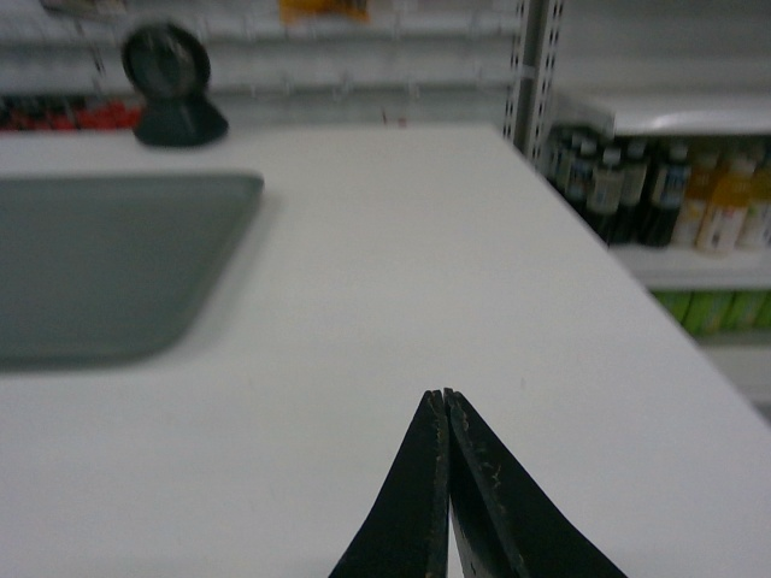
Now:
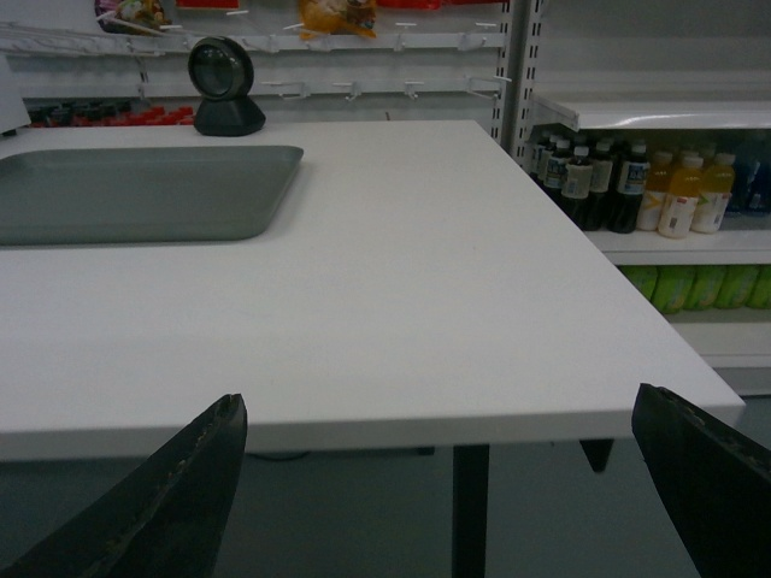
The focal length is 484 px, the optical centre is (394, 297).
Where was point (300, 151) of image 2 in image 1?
[259, 180]
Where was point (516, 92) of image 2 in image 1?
[532, 85]
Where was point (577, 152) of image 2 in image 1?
[607, 157]
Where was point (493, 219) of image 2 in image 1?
[543, 307]
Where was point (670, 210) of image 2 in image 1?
[712, 223]
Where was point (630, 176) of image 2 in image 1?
[668, 185]
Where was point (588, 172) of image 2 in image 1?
[619, 182]
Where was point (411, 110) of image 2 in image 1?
[411, 105]
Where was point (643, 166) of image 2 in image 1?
[683, 174]
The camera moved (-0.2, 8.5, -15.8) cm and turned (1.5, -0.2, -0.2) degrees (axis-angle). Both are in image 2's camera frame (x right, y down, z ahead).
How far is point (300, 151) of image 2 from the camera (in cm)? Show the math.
Same point in image 1: (259, 180)
Lens distortion: small
With the camera's turn undone = (259, 180) rotated by (-1.5, 0.2, 0.2) degrees = (262, 193)
Shift in y = 193 - 151 = 42 px
Pixels from centre = 193 - 297 = -104 px
Depth = (focal length * move down - pixels from centre * move ahead) / shift = (484 * 8.5 - (-104) * (-15.8)) / 42 = (4114 - 1643.2) / 42 = 2470.8 / 42 = 58.8 cm
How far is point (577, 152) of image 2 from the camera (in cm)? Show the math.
Same point in image 1: (607, 157)
Lens distortion: small
With the camera's turn undone = (607, 157) rotated by (-1.5, 0.2, 0.2) degrees = (608, 171)
Shift in x = 608 - 577 = 31 px
Pixels from centre = 608 - 394 = 214 px
Depth = (focal length * move right - pixels from centre * move ahead) / shift = (484 * (-0.2) - 214 * (-15.8)) / 31 = (-96.8 - (-3381.2)) / 31 = 3284.4 / 31 = 105.9 cm
